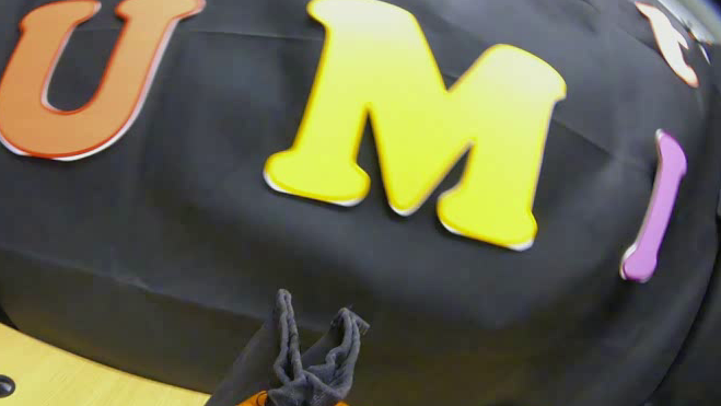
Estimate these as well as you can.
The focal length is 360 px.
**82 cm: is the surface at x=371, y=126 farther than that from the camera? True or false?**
False.

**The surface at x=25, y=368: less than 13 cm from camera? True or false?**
False.

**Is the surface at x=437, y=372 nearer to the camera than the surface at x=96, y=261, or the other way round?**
The nearer one is the surface at x=96, y=261.

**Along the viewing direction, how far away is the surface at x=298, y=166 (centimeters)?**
Roughly 42.3 cm from the viewpoint.

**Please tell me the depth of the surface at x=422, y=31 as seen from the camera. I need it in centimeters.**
It's 44.6 cm away.

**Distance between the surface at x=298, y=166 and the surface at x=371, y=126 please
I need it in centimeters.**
The distance is about 11.0 cm.

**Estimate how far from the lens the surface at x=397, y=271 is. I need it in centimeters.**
I'd estimate 44.8 cm.

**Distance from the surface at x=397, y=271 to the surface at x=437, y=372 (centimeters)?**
My estimate is 20.7 cm.

